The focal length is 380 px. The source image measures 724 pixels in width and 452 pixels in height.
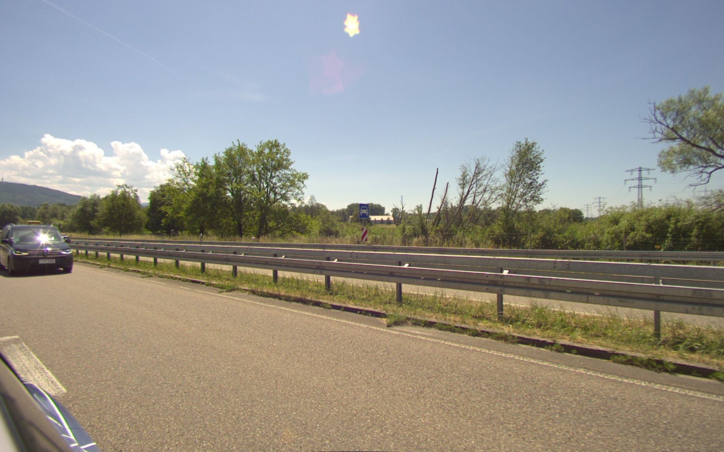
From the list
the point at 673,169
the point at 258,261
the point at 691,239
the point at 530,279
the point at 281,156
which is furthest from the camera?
the point at 281,156

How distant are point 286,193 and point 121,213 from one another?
5158 cm

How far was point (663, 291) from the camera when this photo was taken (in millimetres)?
4447

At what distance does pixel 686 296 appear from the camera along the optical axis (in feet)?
14.3

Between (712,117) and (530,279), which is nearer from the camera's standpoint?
(530,279)

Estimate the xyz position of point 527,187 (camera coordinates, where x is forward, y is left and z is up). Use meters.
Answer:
(26.60, -12.09, 2.55)

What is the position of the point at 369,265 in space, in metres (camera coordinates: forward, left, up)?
(8.29, -0.28, -0.87)

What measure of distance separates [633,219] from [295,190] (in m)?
34.0

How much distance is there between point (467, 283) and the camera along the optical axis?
6.08 metres

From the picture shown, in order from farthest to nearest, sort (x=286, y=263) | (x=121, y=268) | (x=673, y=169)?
(x=673, y=169)
(x=121, y=268)
(x=286, y=263)

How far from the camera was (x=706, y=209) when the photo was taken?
20.7 meters

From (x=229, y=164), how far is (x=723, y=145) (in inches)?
1665

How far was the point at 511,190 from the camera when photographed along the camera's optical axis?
26.8 m

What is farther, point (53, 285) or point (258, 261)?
point (53, 285)

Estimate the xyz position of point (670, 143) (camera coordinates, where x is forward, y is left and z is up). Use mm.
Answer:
(24409, -20383, 5108)

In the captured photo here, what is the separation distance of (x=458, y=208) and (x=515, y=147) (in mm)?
6555

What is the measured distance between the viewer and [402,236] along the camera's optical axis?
29.4 m

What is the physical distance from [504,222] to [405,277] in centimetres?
2170

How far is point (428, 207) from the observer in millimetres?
30415

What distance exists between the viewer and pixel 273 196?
50.0 meters

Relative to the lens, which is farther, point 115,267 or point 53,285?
point 115,267

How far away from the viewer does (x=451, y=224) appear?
28.7m

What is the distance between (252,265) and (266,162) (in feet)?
116
